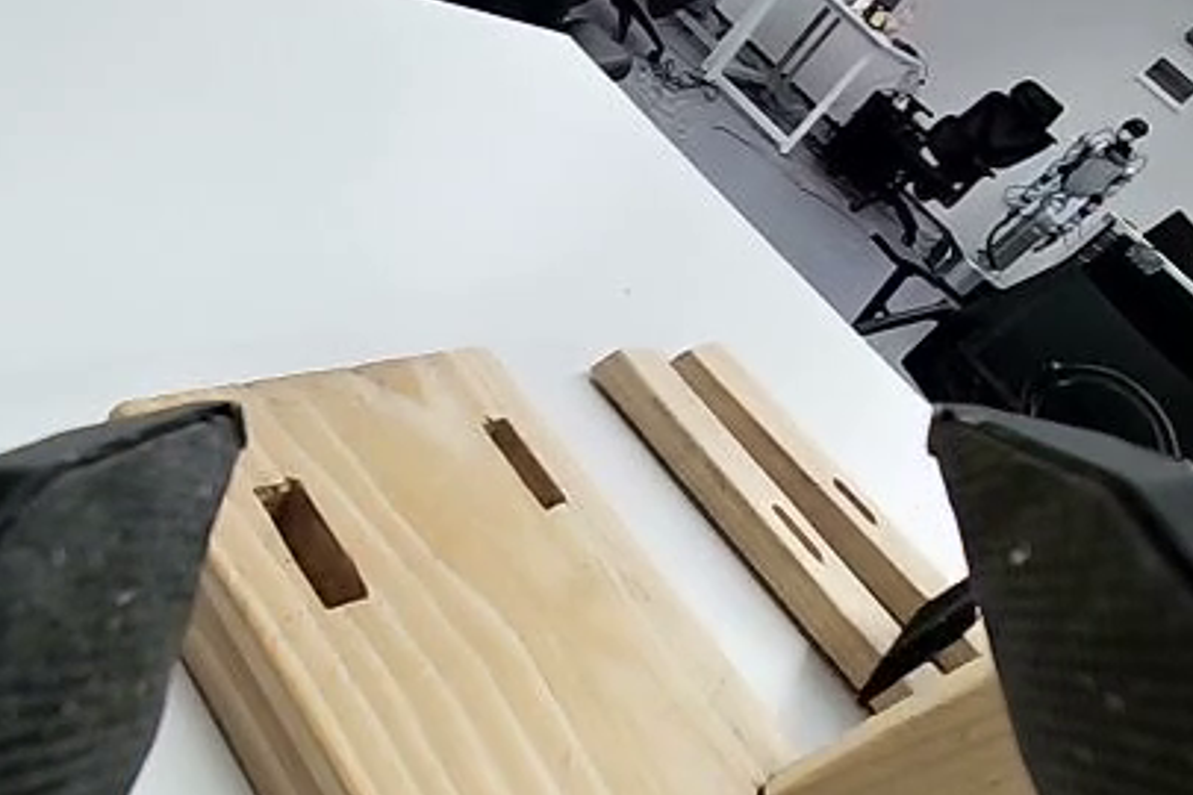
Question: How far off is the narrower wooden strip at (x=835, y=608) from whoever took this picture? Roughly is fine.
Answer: Roughly 36 centimetres

